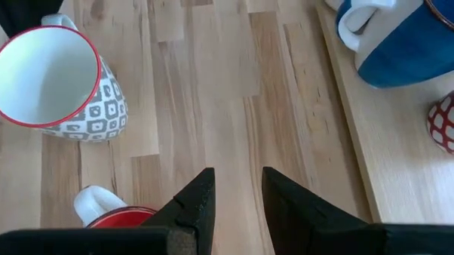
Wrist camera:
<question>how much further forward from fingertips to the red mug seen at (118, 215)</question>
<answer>Around 0.041 m forward.</answer>
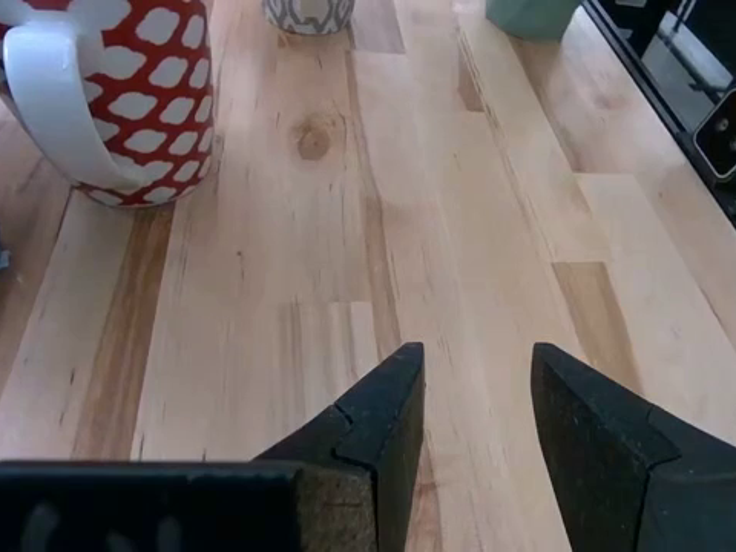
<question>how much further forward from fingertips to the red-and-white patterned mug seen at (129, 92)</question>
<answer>Around 0.091 m forward.</answer>
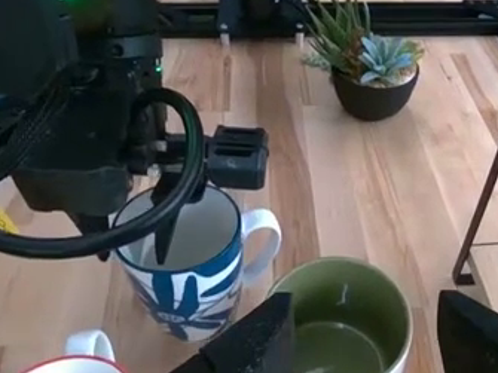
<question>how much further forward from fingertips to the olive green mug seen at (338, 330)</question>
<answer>Around 0.235 m forward.</answer>
